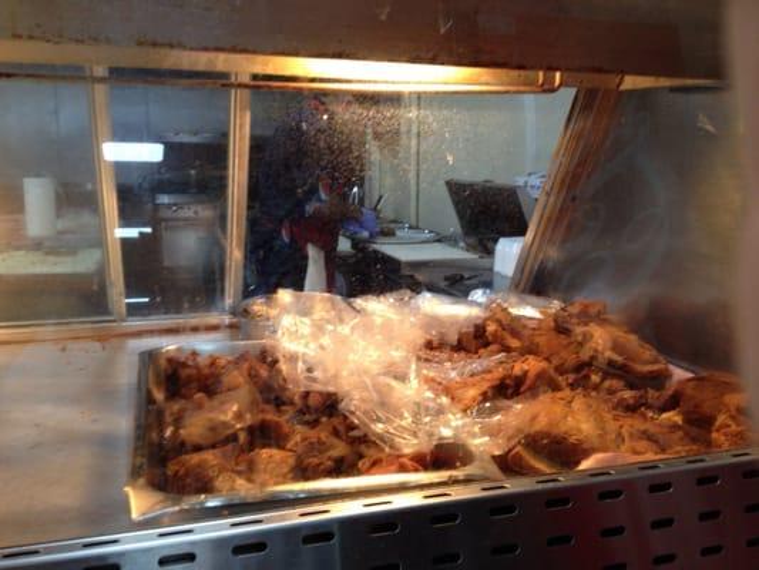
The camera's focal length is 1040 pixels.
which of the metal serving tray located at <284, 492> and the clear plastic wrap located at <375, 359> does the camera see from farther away clear plastic wrap
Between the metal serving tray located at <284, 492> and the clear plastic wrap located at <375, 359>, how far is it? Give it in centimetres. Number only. 34
